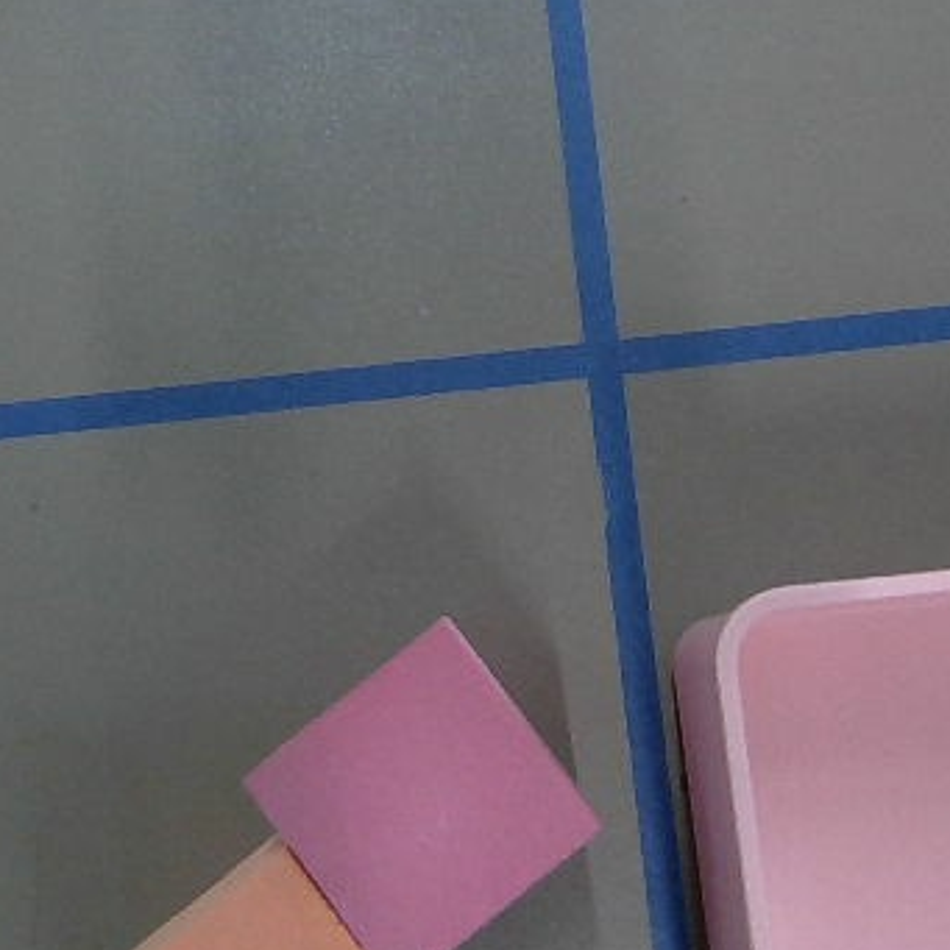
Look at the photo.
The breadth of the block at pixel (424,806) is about 6.0 cm.
